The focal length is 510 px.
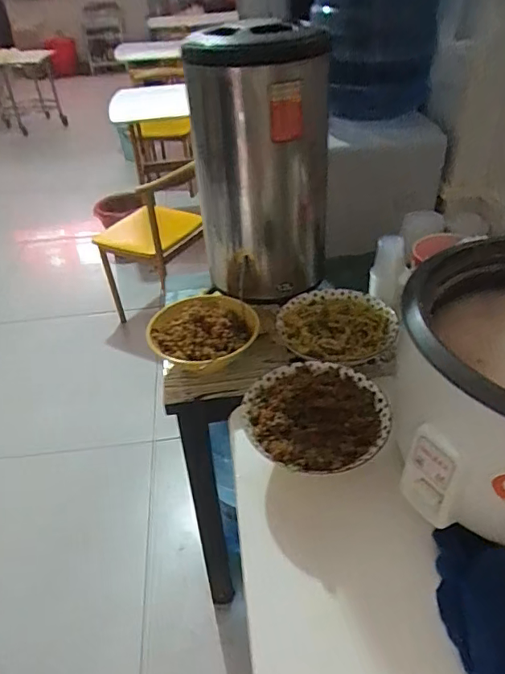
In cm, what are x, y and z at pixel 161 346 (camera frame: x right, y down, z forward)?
(-15.2, 1.5, 84.7)

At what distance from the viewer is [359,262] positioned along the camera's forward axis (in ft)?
3.719

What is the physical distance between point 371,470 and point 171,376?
1.255 ft

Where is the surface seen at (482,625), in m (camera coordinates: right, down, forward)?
(0.235, 0.294, 0.520)

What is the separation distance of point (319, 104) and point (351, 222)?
0.420 metres

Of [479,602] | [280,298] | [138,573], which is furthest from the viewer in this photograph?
[138,573]

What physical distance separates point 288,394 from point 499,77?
0.730 meters

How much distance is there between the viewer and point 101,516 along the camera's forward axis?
1737 mm

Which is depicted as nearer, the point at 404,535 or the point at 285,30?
the point at 404,535

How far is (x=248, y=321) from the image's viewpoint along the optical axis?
2.859 ft

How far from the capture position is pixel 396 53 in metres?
1.075

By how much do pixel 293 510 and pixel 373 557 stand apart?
0.355 ft

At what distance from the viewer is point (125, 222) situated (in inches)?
82.69

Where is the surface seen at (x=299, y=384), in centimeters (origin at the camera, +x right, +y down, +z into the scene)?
(6.4, 6.4, 69.5)

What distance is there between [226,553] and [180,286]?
664mm

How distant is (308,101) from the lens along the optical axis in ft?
2.217

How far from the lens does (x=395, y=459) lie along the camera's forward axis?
624 mm

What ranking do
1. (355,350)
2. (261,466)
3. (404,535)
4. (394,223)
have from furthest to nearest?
1. (394,223)
2. (355,350)
3. (261,466)
4. (404,535)

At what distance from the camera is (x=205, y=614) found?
1394 mm

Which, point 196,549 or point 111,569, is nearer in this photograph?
point 196,549

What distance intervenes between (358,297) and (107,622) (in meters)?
1.378

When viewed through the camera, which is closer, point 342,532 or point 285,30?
point 342,532

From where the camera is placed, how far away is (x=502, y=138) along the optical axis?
3.348 feet
